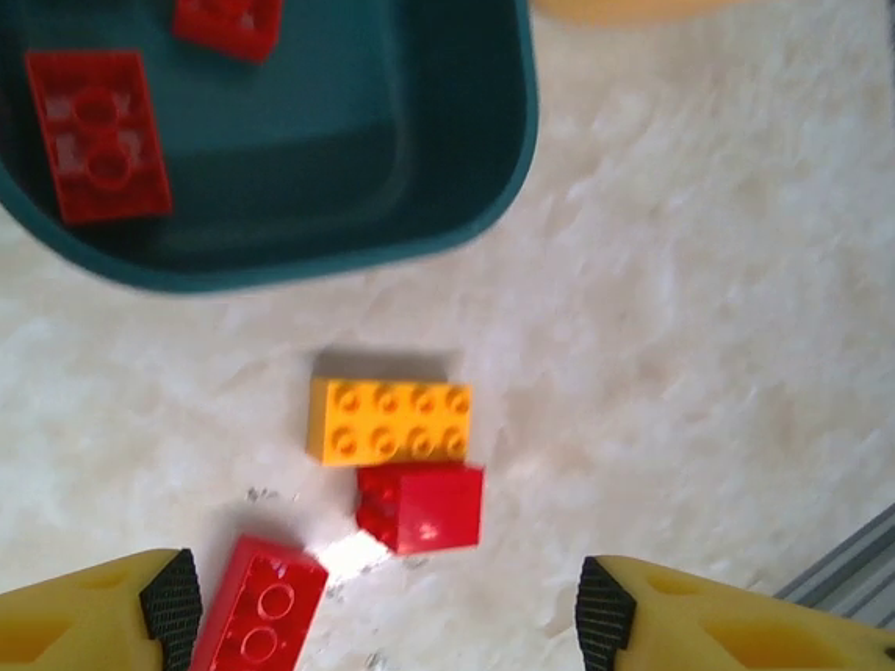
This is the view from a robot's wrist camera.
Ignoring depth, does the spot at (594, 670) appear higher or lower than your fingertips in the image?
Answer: The spot at (594, 670) is lower in the image.
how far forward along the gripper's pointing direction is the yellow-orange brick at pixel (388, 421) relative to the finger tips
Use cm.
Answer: The yellow-orange brick at pixel (388, 421): 13.3 cm.
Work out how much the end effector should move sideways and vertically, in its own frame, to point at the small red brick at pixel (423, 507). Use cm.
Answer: Move the gripper 1.3 cm right and 8.1 cm down.
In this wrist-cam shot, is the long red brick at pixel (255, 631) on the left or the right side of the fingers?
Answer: Left!
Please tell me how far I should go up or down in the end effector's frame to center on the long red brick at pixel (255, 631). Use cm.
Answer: In the gripper frame, the vertical correction needed to align with the long red brick at pixel (255, 631) is 11.0 cm down.
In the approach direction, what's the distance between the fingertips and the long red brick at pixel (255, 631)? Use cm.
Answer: Looks like 8.3 cm.
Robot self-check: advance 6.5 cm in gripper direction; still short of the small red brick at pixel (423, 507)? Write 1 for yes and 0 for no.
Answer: 1
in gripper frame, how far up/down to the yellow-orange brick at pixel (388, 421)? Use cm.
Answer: Shift 5.4 cm down.
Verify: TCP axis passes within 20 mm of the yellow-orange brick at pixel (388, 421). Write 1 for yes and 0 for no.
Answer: 0
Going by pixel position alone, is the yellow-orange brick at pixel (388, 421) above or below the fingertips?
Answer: In the picture, the yellow-orange brick at pixel (388, 421) is above the fingertips.
